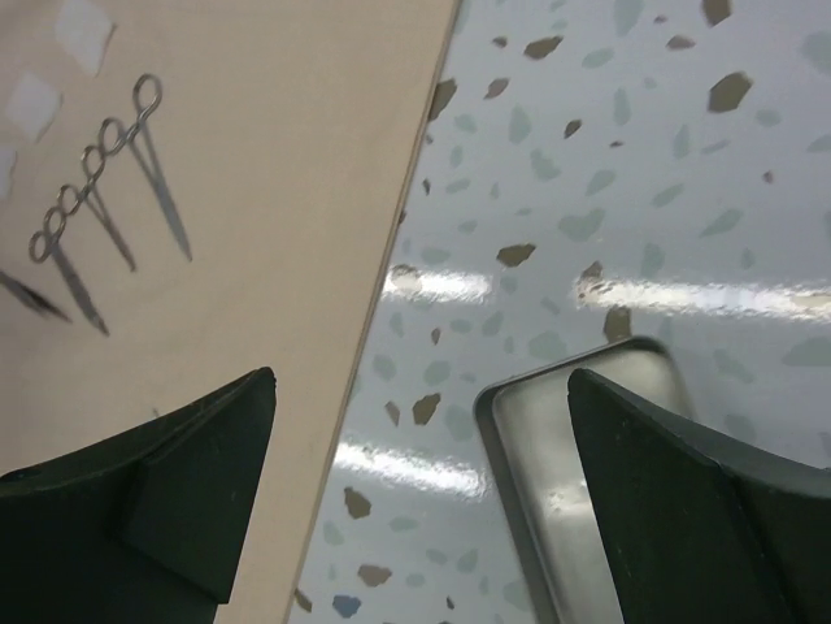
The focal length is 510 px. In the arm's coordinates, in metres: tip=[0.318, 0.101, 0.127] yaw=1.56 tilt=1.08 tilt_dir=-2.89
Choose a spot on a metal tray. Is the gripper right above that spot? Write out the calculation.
Metal tray: at (523, 416)
Spot straight below the gripper: (522, 387)
Offset right in the image ~ 0.000 m
Offset up in the image ~ -0.014 m
Image right, in the arm's axes = (cos(yaw), sin(yaw)) = (cos(1.56), sin(1.56)) = (0.011, 1.000)
Image up, in the arm's axes = (-sin(yaw), cos(yaw)) = (-1.000, 0.011)
Move = offset right * image right + offset up * image up = 0.000 * (0.011, 1.000) + (-0.014) * (-1.000, 0.011) = (0.014, 0.000) m
New position = tip + move = (0.318, 0.101) + (0.014, 0.000) = (0.332, 0.101) m
Distance to move = sqrt(0.014**2 + 0.000**2) = 0.014 m
Lined up (within 0.02 m)? 0.014 < 0.02, so yes
